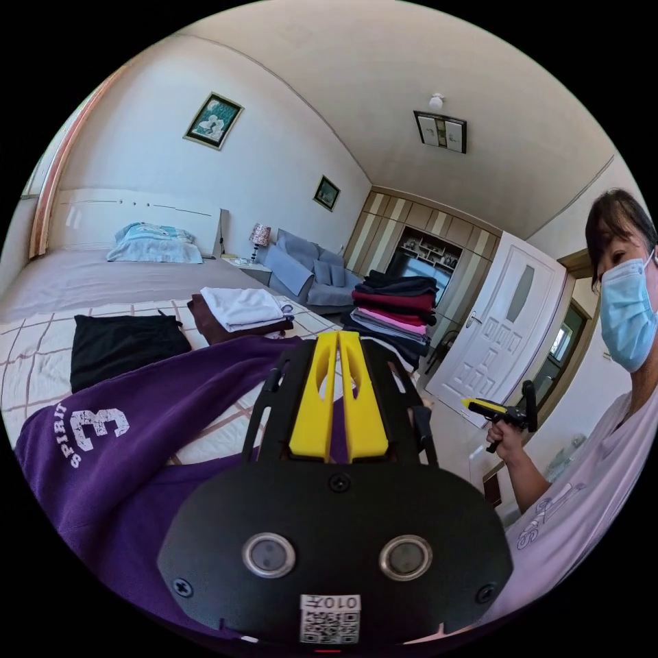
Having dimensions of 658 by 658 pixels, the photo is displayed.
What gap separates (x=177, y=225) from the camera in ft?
3.957

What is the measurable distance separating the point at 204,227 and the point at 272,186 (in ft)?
3.142

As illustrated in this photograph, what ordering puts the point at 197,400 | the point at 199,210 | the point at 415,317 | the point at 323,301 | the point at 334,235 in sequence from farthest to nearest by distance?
the point at 334,235, the point at 323,301, the point at 199,210, the point at 415,317, the point at 197,400

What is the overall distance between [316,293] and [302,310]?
1294mm

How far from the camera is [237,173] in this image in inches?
54.83

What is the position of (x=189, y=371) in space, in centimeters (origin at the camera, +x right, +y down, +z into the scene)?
(-29.8, 7.4, 33.3)

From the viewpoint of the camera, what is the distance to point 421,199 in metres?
2.925

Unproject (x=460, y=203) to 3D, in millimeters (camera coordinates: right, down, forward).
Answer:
(2170, -2245, 2342)

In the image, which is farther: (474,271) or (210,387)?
(474,271)

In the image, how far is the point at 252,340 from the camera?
0.483 m

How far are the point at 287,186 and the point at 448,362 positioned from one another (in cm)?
276.4

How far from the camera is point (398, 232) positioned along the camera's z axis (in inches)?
129.09

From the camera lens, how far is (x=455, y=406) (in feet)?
5.643

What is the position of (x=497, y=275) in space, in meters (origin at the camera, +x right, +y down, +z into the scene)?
(1.590, -0.585, 1.381)

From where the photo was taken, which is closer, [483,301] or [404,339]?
[404,339]

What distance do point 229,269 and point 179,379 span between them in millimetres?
1271

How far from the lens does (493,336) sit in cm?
147.6

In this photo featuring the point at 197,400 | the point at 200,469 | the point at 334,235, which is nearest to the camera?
the point at 200,469

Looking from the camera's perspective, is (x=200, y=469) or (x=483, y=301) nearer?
(x=200, y=469)

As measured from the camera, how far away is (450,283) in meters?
3.039

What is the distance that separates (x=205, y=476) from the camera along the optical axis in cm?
19.0

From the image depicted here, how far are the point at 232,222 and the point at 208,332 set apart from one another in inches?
75.07

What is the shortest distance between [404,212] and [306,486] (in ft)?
13.799
